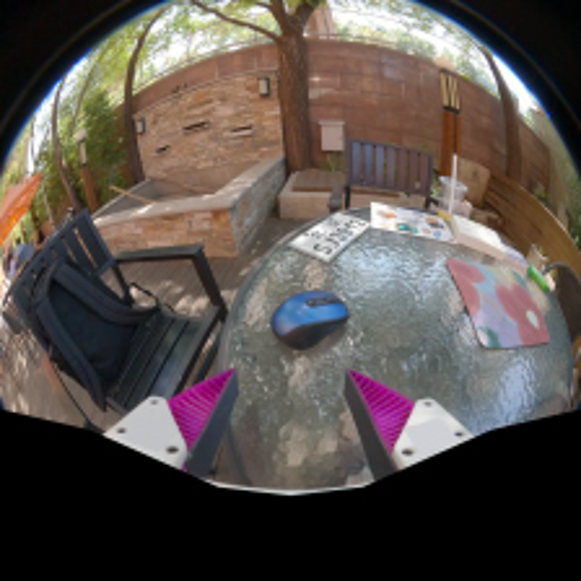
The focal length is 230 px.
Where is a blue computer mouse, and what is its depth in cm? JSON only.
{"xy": [304, 320], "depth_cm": 23.7}
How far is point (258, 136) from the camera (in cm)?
255.2
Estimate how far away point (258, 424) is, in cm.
18.2
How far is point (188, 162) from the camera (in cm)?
288.7
